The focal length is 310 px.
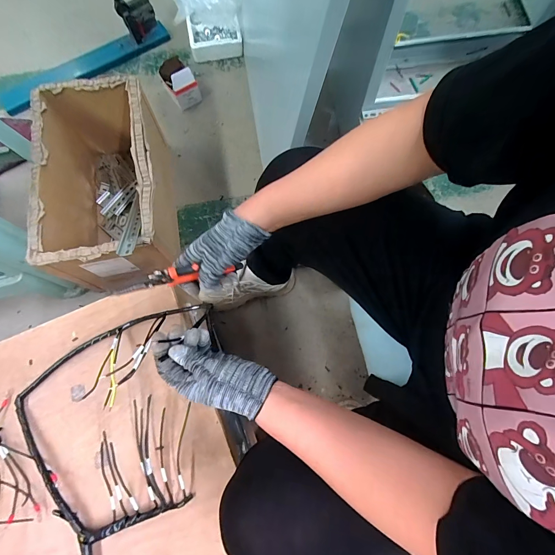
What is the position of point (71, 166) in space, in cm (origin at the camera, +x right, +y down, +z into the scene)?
(-50.9, -27.4, 75.9)

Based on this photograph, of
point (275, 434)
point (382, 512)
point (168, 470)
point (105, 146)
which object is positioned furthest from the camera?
point (105, 146)

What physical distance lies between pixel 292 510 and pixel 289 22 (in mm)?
1222

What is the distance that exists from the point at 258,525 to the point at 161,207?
0.794 m

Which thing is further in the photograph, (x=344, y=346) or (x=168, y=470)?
(x=344, y=346)

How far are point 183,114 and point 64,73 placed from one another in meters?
0.421

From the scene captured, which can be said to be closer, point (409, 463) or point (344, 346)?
point (409, 463)

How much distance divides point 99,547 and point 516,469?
1.725ft

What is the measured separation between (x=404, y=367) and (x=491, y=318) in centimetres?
31.4

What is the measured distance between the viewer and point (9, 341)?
20.53 inches

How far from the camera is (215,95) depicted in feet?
3.308

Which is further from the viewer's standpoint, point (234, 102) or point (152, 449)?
point (234, 102)

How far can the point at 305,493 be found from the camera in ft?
1.048

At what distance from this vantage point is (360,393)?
769 mm

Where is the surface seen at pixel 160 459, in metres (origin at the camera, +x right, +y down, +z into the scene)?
(-0.176, 0.274, 0.468)

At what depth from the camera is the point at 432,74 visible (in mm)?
1079

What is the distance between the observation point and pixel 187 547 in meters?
0.444

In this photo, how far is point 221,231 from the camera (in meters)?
0.354

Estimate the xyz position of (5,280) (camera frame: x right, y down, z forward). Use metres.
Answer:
(-0.615, 0.007, 0.692)

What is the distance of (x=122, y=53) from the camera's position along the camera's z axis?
102.7cm

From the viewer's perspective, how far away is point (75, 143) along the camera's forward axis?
2.651 ft

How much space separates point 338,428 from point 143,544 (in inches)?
13.86

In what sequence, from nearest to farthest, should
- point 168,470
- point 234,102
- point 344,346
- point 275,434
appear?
point 275,434 < point 168,470 < point 344,346 < point 234,102
